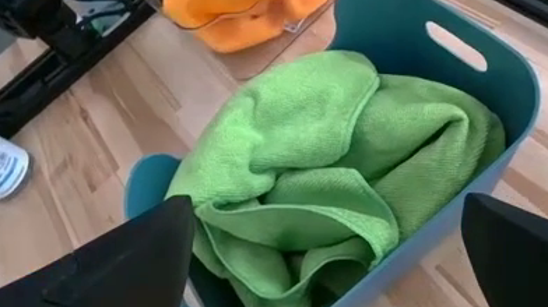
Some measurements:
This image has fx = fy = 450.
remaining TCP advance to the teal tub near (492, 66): 8.3 inches
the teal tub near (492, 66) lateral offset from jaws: 5.0 inches right
